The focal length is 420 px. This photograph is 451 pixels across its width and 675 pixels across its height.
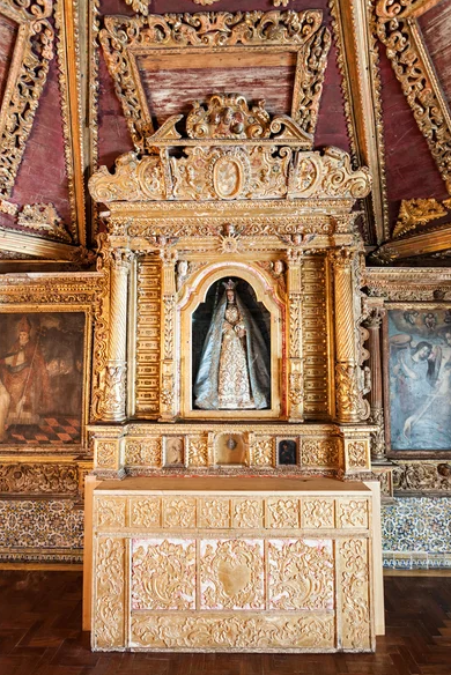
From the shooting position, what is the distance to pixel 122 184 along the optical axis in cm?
465

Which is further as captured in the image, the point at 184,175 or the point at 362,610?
the point at 184,175

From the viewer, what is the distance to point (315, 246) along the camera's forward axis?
187 inches

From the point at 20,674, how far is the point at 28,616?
0.90 m

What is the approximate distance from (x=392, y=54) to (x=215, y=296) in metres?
3.04

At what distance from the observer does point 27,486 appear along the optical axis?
5.44 m

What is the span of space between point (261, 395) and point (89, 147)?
3.48 metres

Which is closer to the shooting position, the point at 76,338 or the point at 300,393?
the point at 300,393

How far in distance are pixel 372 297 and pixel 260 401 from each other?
6.82 feet

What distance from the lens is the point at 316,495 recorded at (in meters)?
3.85

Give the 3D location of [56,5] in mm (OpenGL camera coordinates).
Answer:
(-1609, 3159, -3934)

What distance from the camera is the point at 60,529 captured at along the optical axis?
537cm

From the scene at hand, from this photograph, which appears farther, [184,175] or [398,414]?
[398,414]

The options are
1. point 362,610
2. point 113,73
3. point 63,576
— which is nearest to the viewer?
point 362,610

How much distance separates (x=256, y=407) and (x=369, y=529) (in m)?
1.65

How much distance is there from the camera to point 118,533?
3815 millimetres

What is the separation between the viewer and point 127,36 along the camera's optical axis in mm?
4090

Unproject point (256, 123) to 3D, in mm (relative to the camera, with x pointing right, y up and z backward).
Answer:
(334, 2338, -4521)

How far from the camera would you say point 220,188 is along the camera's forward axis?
4608mm

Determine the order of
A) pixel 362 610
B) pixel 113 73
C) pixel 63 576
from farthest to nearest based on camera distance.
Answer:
pixel 63 576 → pixel 113 73 → pixel 362 610

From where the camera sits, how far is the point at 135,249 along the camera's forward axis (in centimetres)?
482

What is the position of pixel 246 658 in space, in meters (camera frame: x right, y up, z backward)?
(0.18, -2.76, -3.58)

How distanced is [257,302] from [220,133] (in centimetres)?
190
